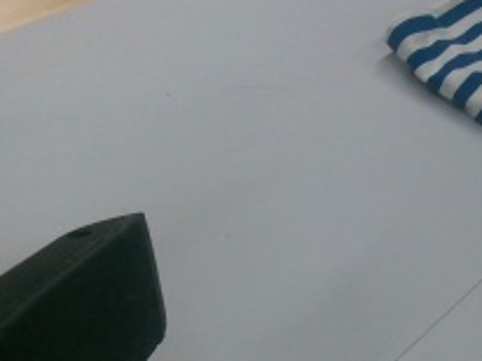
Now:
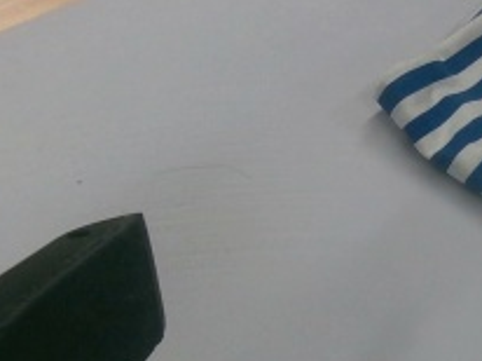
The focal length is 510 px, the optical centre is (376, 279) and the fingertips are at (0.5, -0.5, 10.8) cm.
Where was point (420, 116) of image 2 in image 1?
[419, 50]
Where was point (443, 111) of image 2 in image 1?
[436, 49]
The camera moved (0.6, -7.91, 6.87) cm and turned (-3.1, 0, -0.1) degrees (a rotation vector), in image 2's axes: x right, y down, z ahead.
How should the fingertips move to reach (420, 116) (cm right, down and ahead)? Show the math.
In image 1: (419, 50)
Lens distortion: small
Corrected for the turn = (419, 50) rotated by (3.1, 0, 0.1) degrees = (421, 16)
Parallax in y = 16 - 116 = -100 px
Pixels from centre = 16 - 279 = -263 px
Depth = (focal length × move down - pixels from centre × move ahead) / parallax = (510 × (-7.91) - (-263) × 6.87) / (-100) = (-4034.1 - (-1806.81)) / (-100) = -2227.29 / (-100) = 22.3 cm
Right of the camera = (x - centre x) × depth / focal length = (420 - 376) × 22.3 / 510 = 1.9 cm
Down from the camera = (y - centre y) × depth / focal length = (116 - 279) × 22.3 / 510 = -7.1 cm
From the fingertips = (right, down, depth) - fingertips = (1.9, -7.1, 22.3) - (0.5, -0.5, 10.8) = (1.4, -6.6, 11.5) cm
Between the fingers? no
